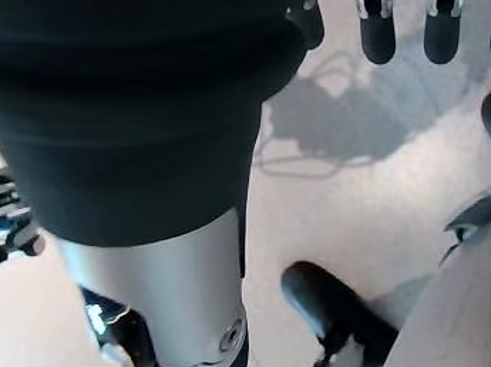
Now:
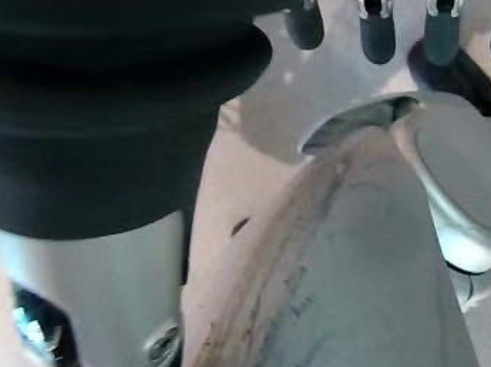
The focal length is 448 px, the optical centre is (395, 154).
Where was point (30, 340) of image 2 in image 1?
on the gripper
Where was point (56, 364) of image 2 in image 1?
on the gripper
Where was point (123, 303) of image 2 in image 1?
on the gripper
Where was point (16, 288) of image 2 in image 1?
on the gripper
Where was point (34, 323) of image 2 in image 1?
on the gripper
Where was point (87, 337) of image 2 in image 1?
on the gripper
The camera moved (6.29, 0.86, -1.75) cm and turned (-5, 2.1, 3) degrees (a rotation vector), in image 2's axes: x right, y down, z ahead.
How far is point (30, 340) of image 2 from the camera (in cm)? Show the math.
Match in image 1: it moves with the camera, so can't triangulate
Estimated depth ≈ 6.5 cm
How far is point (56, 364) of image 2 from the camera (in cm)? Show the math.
Match in image 1: it moves with the camera, so can't triangulate
Estimated depth ≈ 6.8 cm
